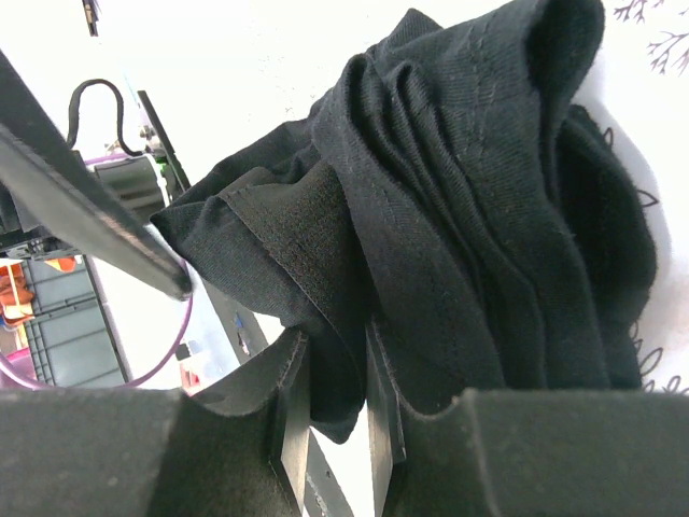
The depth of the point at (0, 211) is 30.4 cm.
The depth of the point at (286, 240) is 11.2 cm.
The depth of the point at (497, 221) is 7.3 cm.
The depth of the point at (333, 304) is 11.1 cm.
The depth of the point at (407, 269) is 9.0 cm.
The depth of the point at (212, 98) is 24.0 cm.
